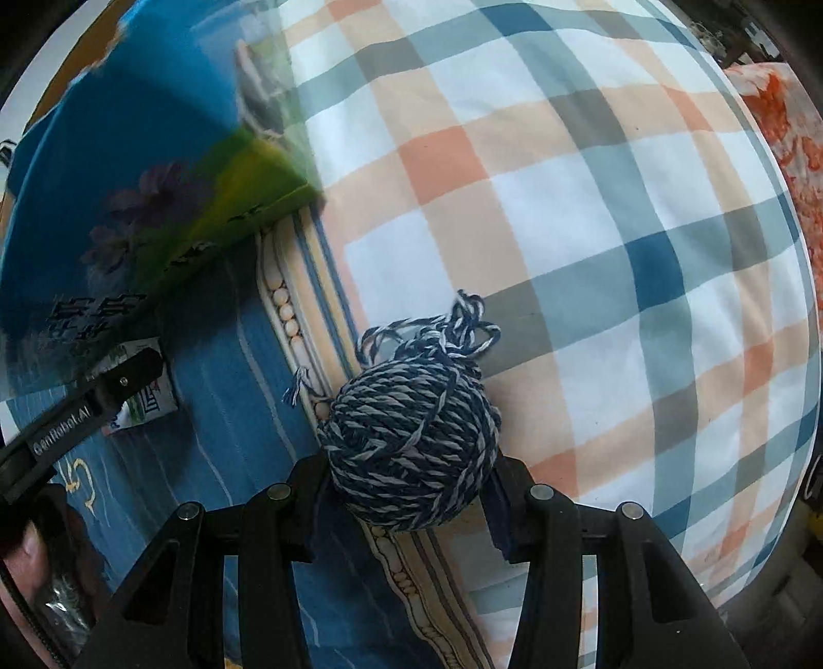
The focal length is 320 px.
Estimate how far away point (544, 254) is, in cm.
11.7
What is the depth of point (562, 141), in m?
0.110
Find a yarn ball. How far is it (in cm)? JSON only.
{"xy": [412, 437], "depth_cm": 8.1}
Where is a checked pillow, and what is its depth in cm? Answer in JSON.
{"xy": [566, 231], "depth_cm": 11.6}
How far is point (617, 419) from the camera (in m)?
0.118
